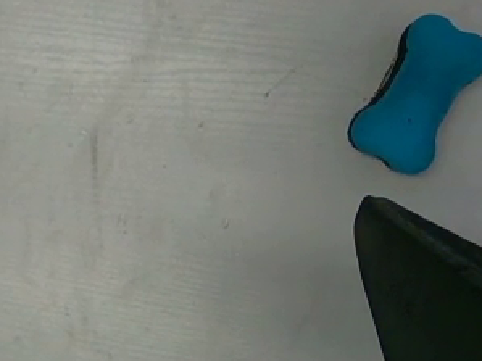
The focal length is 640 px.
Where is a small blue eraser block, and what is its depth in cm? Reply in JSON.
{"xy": [442, 58], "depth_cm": 28.4}
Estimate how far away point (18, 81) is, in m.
0.338
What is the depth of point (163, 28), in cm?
32.7
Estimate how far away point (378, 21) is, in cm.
31.0
